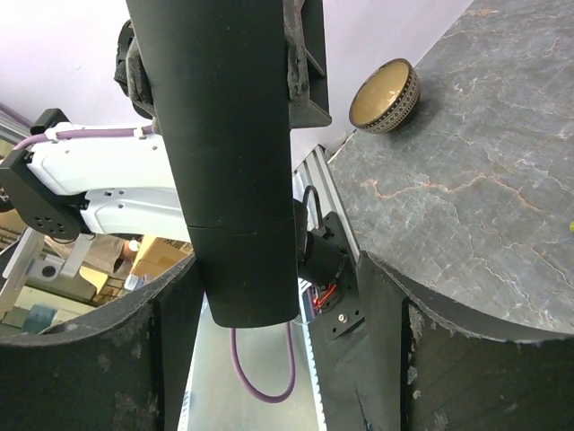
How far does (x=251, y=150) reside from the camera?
10.4 centimetres

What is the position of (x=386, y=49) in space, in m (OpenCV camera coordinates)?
(0.175, -0.288, 0.605)

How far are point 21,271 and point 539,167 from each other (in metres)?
0.807

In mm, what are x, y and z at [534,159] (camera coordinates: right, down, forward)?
(237, -54, 331)

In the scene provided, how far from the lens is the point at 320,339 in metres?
0.455

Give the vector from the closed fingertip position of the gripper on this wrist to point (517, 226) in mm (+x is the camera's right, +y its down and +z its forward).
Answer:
(213, -9, 166)

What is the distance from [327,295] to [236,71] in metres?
0.407

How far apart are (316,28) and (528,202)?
0.269 meters

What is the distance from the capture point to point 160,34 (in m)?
0.086

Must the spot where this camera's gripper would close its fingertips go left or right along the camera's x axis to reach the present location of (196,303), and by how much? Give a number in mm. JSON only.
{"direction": "left", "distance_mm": 31}

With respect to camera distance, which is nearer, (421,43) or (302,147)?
(421,43)

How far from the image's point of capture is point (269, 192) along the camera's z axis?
11.2cm

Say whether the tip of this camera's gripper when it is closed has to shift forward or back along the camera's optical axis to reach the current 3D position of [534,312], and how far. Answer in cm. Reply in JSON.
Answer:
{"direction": "forward", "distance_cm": 12.6}

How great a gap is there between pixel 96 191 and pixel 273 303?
0.335 meters

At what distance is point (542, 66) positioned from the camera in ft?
1.211

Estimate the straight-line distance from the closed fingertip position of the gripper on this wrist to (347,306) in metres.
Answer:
0.309

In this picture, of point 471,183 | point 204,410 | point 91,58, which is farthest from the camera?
point 204,410

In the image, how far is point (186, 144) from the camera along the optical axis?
101 mm

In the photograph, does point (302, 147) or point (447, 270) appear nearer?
point (447, 270)

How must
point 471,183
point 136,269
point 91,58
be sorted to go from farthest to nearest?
point 136,269 > point 91,58 > point 471,183

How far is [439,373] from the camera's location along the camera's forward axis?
71 mm

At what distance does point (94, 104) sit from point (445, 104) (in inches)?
22.79

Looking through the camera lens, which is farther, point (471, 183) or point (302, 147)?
point (302, 147)

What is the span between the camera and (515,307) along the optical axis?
0.944 feet

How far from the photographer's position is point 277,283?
133 millimetres

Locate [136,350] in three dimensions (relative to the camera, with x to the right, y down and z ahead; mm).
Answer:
(-33, 30, 78)

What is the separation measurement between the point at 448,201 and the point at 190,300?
0.348m
